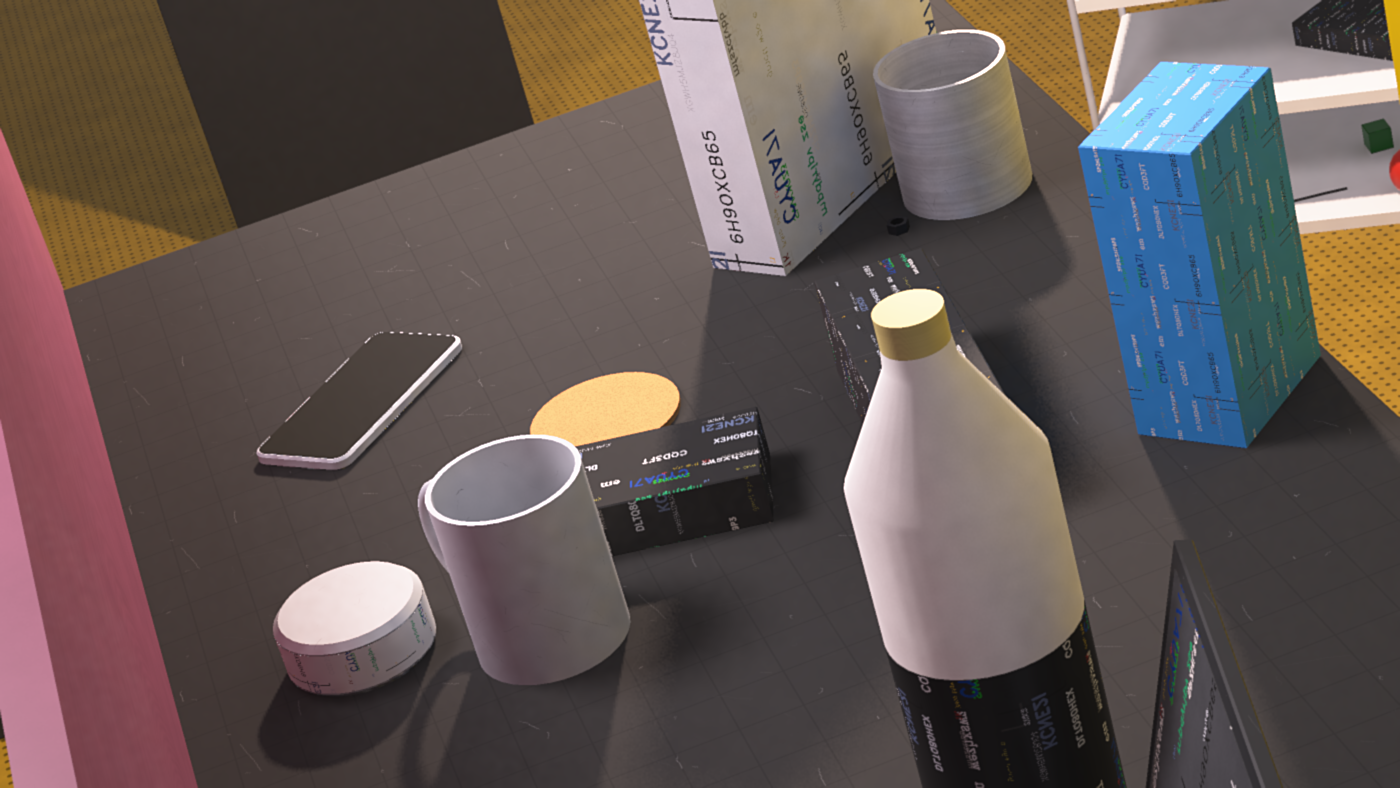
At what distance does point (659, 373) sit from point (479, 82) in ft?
8.295

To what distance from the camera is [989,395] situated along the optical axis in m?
1.330

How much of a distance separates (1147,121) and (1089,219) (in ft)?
1.027

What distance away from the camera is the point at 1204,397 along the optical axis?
1740 mm

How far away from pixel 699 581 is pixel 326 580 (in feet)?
0.684

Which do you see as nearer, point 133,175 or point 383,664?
point 383,664

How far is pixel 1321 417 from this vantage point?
175.2 centimetres

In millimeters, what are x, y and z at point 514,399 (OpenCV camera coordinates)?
(-114, 3, 1993)

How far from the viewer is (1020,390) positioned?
6.083ft

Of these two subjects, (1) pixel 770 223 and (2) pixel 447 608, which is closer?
(2) pixel 447 608

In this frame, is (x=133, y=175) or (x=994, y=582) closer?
(x=994, y=582)

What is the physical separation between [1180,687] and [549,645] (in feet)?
1.576

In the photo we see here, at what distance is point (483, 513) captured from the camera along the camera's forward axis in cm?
175.0

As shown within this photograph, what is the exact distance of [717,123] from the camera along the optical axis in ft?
6.574

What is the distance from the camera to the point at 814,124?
6.722 ft

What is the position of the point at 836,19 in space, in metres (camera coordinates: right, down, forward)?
(0.087, -0.238, 2.055)

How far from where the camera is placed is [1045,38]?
4445 millimetres
